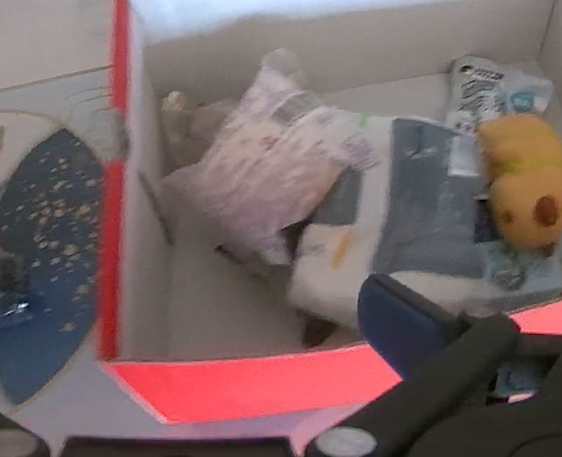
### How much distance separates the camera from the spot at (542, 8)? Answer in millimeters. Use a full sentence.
The z-distance from the camera to the spot at (542, 8) is 329 millimeters.

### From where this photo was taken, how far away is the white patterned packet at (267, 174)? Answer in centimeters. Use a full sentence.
The range from the camera to the white patterned packet at (267, 174) is 24.0 centimeters.

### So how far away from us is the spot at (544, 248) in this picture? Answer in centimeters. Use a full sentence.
The spot at (544, 248) has a depth from the camera of 25.8 centimeters.

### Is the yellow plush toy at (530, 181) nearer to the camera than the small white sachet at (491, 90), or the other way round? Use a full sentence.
Of the small white sachet at (491, 90) and the yellow plush toy at (530, 181), the camera is closer to the yellow plush toy.

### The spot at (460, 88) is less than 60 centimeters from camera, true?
yes

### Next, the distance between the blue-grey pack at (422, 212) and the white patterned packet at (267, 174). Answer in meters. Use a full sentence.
The Euclidean distance from the blue-grey pack at (422, 212) to the white patterned packet at (267, 174) measures 0.070 meters.

